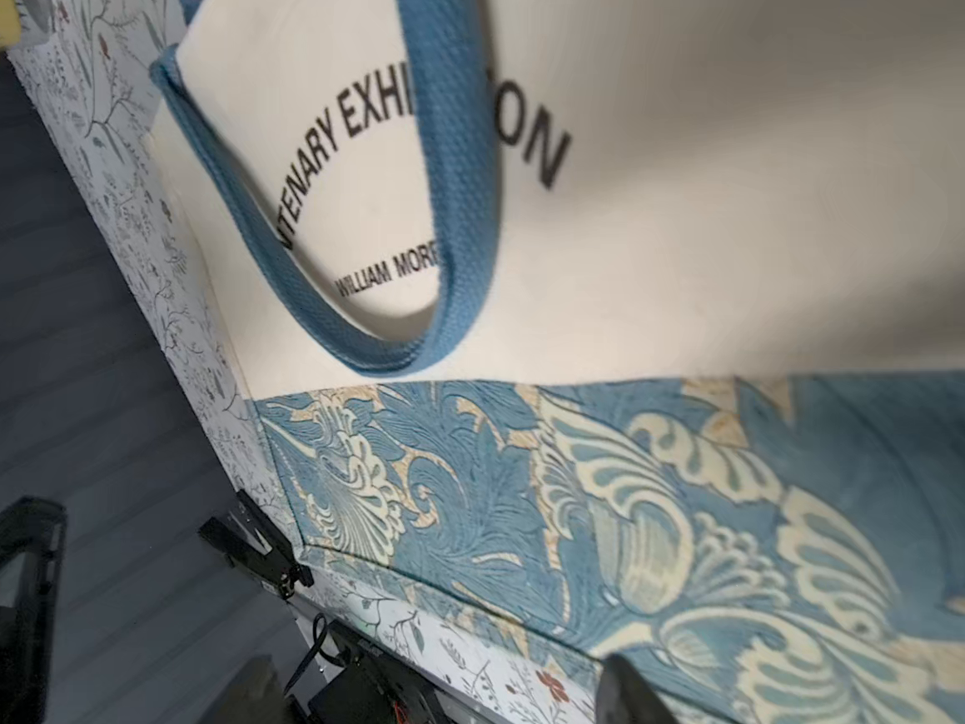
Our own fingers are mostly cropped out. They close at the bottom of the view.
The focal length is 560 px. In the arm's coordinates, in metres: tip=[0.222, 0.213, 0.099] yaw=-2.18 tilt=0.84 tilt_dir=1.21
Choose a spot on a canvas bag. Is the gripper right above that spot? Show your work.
Canvas bag: pixel (819, 101)
Spot straight below the gripper: (669, 462)
Gap right in the picture ≈ 0.004 m
Gap up in the picture ≈ 0.077 m
Picture right, in the arm's axes = (cos(yaw), sin(yaw)) = (cos(-2.18), sin(-2.18)) = (-0.572, -0.820)
Picture up, in the arm's axes = (-sin(yaw), cos(yaw)) = (0.820, -0.572)
Move = gap right × picture right + gap up × picture up = 0.004 × (-0.572, -0.820) + 0.077 × (0.820, -0.572) = (0.061, -0.047) m
Target = tip + move = (0.222, 0.213) + (0.061, -0.047) = (0.283, 0.166) m
Length of the move = √(0.061² + (-0.047)²) = 0.077 m
Lined up (within 0.02 m)? 0.077 ≥ 0.02, so no
